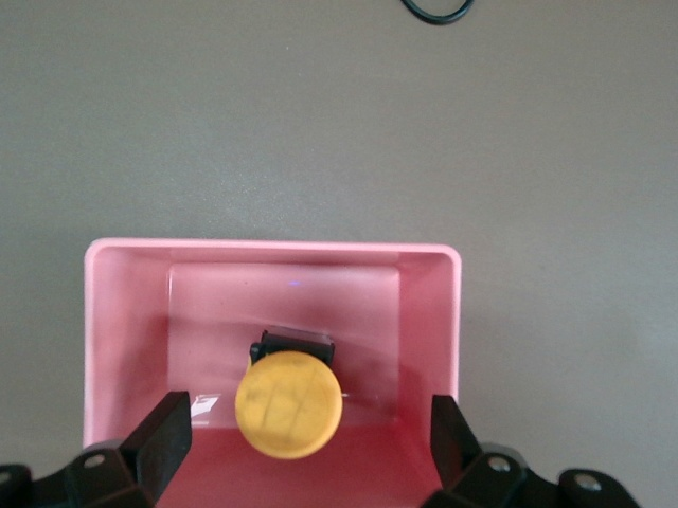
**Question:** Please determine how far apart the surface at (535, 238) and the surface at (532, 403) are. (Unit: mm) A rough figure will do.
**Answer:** roughly 99 mm

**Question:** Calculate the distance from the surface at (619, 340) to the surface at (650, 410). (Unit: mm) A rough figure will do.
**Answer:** roughly 48 mm

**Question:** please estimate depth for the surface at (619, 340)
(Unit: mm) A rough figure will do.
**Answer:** roughly 249 mm

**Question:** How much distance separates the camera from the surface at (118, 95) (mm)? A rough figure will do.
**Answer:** roughly 222 mm

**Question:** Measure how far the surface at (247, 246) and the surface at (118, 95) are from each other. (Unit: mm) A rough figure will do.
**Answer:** roughly 130 mm

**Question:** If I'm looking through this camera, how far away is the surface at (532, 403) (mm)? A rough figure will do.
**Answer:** roughly 244 mm

